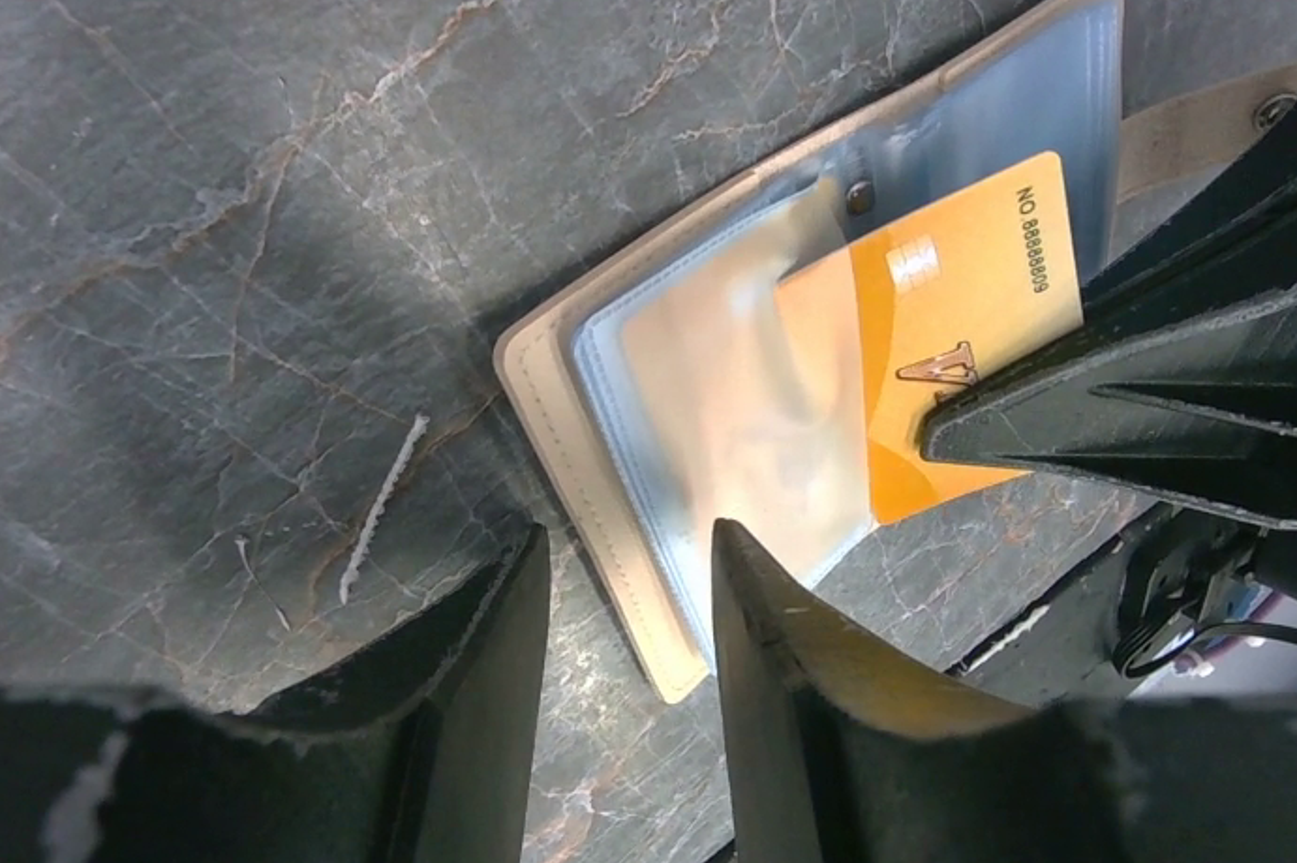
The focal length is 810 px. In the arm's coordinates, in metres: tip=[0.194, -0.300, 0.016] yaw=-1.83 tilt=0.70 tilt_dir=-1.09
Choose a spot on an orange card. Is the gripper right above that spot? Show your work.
Orange card: pixel (954, 297)
Going straight down, the gripper lands at: (614, 532)
Error right in the picture ~ 0.068 m
Error up in the picture ~ 0.039 m
Picture right, in the arm's axes = (cos(yaw), sin(yaw)) = (cos(-1.83), sin(-1.83)) = (-0.256, -0.967)
Picture up, in the arm's axes = (-sin(yaw), cos(yaw)) = (0.967, -0.256)
Move = error right * picture right + error up * picture up = 0.068 * (-0.256, -0.967) + 0.039 * (0.967, -0.256) = (0.020, -0.076) m
Goal = tip + move = (0.194, -0.300) + (0.020, -0.076) = (0.214, -0.376) m
Length of the move = sqrt(0.020**2 + (-0.076)**2) = 0.079 m
Lined up (within 0.02 m)? 0.079 >= 0.02, so no
